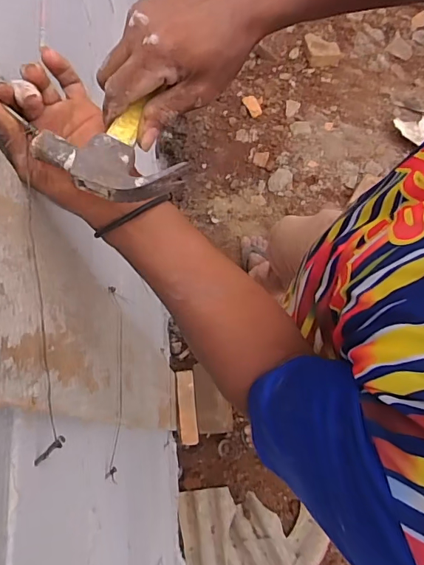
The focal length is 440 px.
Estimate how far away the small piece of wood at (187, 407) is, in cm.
134.0
